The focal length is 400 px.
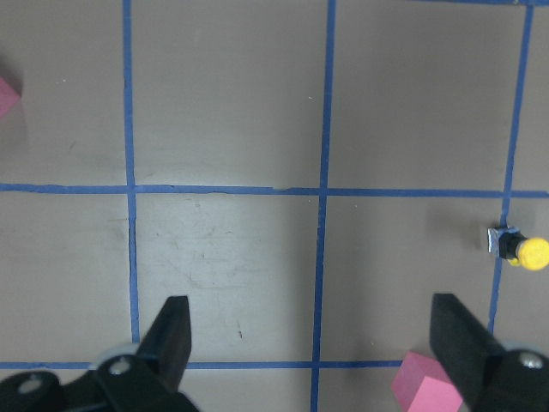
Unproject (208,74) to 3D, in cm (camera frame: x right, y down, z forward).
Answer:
(-8.7, -15.5, 47.8)

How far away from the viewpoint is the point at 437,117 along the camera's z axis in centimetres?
49.7

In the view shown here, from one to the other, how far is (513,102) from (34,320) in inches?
26.31

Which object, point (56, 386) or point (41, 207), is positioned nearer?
point (56, 386)

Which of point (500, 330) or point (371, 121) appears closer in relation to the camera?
point (371, 121)

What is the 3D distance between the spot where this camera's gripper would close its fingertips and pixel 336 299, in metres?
0.386

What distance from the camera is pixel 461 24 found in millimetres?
481

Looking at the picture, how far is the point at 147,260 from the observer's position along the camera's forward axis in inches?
20.10

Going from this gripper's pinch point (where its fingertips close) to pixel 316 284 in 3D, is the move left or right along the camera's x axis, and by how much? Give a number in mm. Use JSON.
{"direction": "right", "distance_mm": 34}

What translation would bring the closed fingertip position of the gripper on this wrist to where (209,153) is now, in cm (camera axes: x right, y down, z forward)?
(-9.9, -10.2, 33.3)

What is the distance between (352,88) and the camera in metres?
0.488

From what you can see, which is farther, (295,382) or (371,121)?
(295,382)

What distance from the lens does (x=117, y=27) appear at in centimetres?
46.5

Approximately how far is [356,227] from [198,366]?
0.923ft

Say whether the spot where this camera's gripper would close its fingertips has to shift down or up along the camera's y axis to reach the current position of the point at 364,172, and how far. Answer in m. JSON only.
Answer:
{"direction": "up", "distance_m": 0.079}

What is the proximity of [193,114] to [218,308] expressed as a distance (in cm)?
24.9

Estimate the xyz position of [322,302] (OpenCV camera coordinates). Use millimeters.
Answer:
(54, 129, 531)

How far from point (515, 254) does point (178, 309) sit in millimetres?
453

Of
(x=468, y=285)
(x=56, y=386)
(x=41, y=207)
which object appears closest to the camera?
(x=56, y=386)

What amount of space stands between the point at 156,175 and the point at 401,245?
0.324 m

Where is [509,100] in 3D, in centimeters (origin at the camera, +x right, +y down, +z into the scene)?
(28.3, -12.9, 49.8)

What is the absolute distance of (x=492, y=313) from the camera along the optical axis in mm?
544

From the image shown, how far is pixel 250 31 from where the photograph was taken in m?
0.472

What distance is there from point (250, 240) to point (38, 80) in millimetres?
315

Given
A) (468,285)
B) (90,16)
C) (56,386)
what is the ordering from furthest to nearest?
(468,285) > (90,16) > (56,386)

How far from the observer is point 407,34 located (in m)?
0.480

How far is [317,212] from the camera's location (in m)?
0.510
